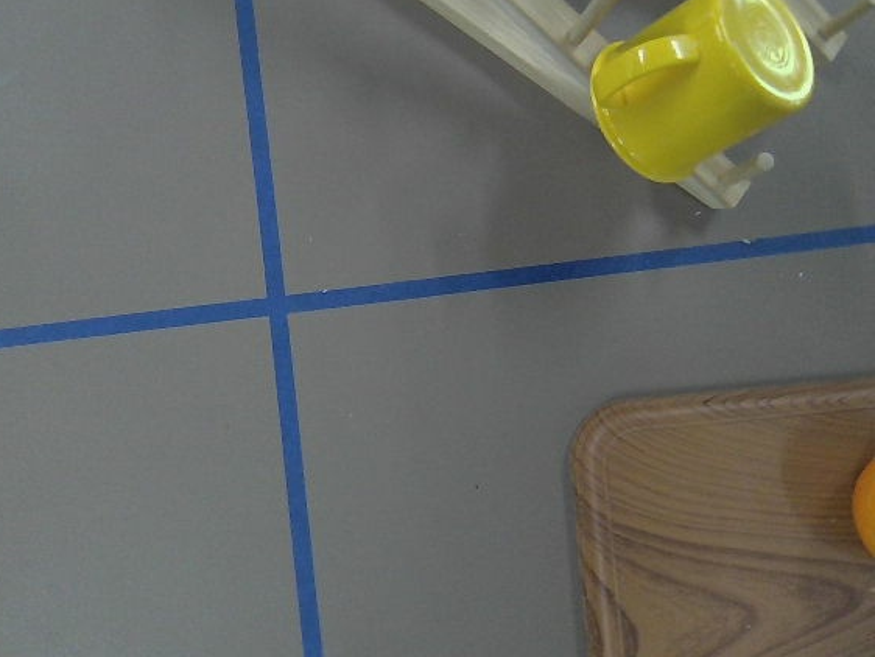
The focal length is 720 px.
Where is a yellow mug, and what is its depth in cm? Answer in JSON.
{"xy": [716, 69], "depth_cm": 29.5}
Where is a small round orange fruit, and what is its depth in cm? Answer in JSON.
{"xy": [863, 505], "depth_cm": 36.1}
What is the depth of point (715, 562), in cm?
38.6
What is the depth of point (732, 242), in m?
0.408
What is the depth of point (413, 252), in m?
0.400
